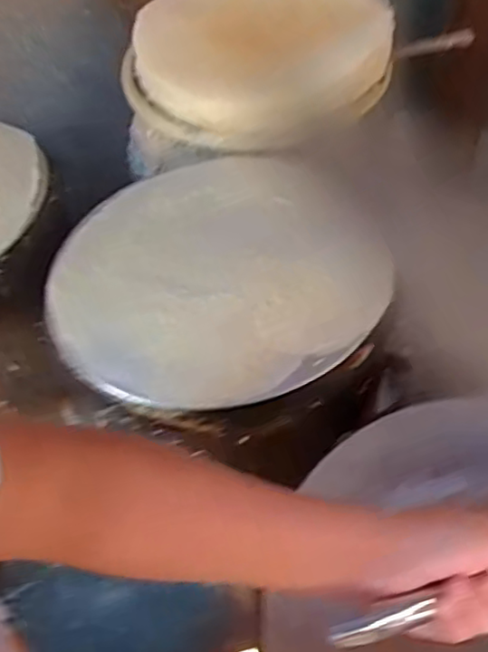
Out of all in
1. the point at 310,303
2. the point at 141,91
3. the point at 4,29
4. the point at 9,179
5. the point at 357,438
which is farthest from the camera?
the point at 4,29

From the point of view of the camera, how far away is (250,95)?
0.85 m

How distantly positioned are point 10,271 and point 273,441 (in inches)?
14.35

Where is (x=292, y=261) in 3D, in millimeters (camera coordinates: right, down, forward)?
(53, -70, 682)

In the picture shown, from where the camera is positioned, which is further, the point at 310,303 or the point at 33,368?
the point at 33,368

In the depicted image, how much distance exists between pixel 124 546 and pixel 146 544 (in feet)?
0.04

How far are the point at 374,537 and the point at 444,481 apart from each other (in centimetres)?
19.1

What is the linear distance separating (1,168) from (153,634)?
0.94 m

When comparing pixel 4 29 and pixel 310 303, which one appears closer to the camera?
pixel 310 303

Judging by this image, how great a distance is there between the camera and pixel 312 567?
0.37 meters

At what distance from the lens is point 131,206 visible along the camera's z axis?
77.2 cm

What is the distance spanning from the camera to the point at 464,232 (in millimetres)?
1866

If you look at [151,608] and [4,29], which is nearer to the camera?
[4,29]

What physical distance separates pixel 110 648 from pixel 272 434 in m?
0.89

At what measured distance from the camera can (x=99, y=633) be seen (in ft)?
4.26

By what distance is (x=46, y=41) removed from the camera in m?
1.17

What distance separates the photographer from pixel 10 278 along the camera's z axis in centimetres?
75.3

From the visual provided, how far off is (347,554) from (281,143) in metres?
0.64

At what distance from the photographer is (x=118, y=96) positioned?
47.66 inches

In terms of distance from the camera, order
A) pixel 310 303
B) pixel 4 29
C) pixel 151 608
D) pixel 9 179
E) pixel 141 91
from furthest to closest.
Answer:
1. pixel 151 608
2. pixel 4 29
3. pixel 141 91
4. pixel 9 179
5. pixel 310 303

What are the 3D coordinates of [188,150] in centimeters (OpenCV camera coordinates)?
(-7.6, -24.5, 89.1)

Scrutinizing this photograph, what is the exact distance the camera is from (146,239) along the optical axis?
2.424ft

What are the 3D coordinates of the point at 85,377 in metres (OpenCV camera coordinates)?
(-0.155, 0.050, 0.635)
